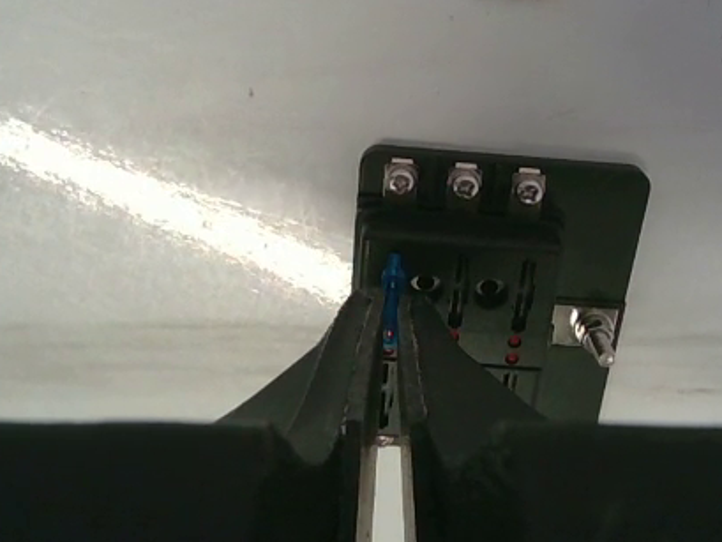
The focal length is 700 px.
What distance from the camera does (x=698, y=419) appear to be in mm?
198

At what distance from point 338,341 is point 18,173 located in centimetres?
11.0

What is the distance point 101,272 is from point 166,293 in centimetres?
1.8

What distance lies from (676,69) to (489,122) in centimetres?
4.5

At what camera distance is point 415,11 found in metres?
0.153

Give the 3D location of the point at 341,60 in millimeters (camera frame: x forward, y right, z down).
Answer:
(159, -4, -49)

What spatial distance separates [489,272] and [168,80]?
8.8 centimetres

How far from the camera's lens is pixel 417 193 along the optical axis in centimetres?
16.4

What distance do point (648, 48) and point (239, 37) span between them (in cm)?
9.5

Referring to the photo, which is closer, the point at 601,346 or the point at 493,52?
the point at 493,52

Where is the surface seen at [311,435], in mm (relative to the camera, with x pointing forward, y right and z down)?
(76, -5, 17)

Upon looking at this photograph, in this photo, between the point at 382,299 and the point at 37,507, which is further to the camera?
the point at 382,299

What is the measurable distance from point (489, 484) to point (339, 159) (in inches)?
5.52

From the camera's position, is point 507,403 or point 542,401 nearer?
point 507,403

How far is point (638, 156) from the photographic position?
6.48 inches

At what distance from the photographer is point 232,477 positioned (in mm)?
33

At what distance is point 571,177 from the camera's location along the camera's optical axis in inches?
6.37

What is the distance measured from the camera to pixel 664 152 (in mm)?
164

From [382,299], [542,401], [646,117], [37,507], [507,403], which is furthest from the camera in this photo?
[542,401]

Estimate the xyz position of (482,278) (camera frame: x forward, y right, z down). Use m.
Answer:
(0.159, 0.028, 0.001)

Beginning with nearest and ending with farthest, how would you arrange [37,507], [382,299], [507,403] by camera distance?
[37,507]
[507,403]
[382,299]

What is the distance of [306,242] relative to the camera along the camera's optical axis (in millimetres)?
180

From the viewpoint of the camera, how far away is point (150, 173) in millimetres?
174
